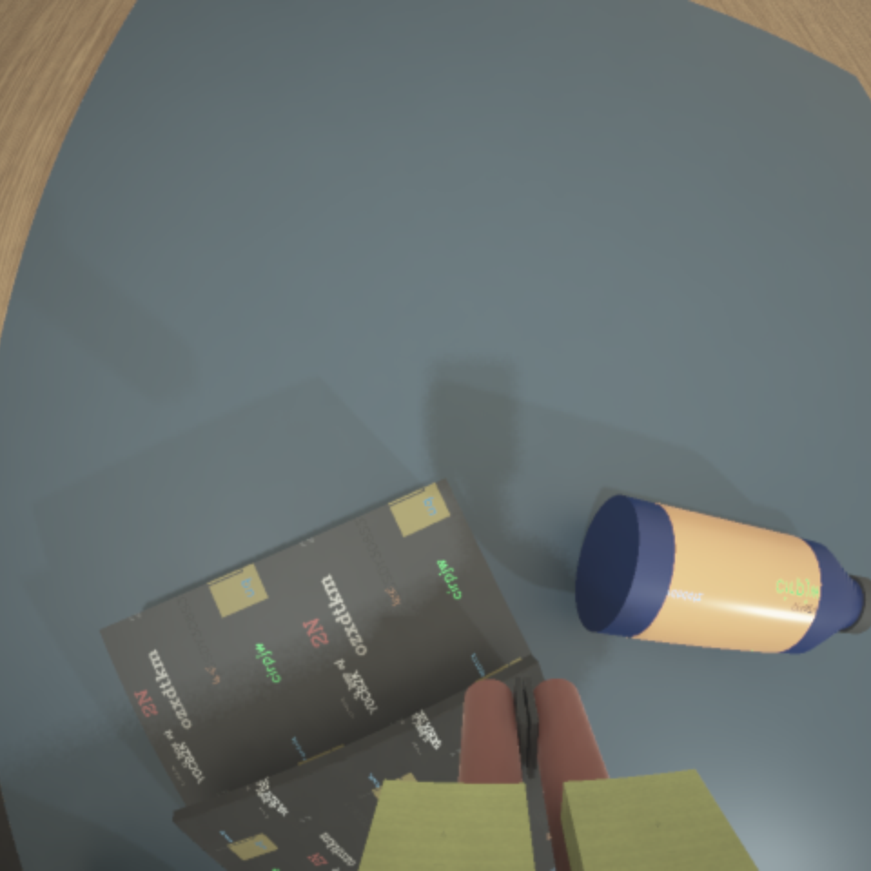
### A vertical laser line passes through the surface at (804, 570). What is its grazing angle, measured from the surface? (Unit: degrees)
72

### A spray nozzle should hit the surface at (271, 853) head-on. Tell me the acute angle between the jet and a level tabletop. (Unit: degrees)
63

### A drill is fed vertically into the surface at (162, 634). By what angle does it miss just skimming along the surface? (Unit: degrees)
90

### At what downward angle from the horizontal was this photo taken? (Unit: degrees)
74

